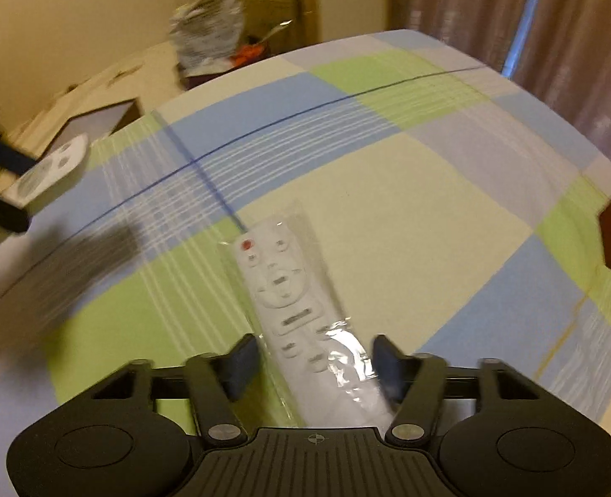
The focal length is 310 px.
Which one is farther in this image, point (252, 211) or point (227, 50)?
point (227, 50)

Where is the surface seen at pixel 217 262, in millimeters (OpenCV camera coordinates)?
(-54, 8, 187)

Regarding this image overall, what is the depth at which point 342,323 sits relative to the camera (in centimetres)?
14.9

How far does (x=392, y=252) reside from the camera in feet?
0.62

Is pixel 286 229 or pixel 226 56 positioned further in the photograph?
pixel 226 56

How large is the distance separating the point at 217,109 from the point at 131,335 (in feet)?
0.74

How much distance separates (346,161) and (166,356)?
0.18 m

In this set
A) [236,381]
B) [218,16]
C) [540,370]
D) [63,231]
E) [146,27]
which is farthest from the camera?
[146,27]

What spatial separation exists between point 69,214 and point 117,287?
0.11 m

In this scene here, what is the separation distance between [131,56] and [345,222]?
1.62 meters

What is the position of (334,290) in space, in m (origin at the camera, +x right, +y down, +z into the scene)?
(0.016, 0.023, 0.173)

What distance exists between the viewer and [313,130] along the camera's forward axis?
0.843 feet

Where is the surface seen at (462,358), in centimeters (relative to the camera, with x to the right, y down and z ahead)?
(8.7, 6.0, 15.0)

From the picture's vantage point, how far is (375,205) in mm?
210

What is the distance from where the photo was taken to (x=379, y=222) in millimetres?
201

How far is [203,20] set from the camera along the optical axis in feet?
2.53

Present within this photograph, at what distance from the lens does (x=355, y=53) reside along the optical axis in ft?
1.16

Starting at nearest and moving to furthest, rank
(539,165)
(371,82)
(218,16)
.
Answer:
(539,165) → (371,82) → (218,16)

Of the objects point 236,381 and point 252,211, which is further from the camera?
point 252,211

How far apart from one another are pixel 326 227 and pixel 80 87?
5.247ft

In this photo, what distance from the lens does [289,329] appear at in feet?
0.49

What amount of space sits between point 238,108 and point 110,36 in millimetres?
1452

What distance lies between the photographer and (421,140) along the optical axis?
25.1cm
